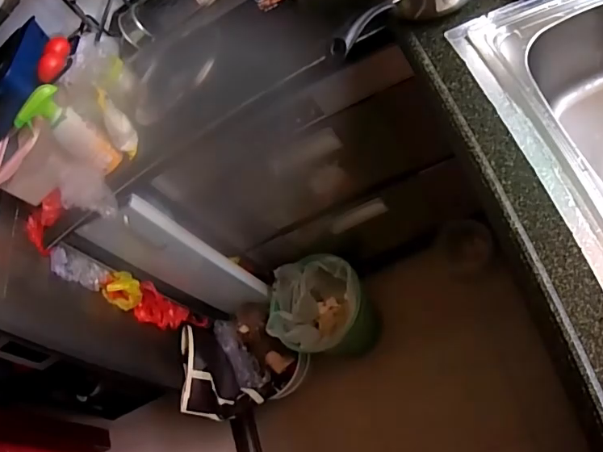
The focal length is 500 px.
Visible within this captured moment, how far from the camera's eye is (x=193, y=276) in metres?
1.477

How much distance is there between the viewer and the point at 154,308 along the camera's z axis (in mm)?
1281

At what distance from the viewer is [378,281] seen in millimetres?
1368

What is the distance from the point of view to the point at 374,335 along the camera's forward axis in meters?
1.319

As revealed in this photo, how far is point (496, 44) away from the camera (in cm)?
62.2

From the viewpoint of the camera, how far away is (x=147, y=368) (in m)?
1.201
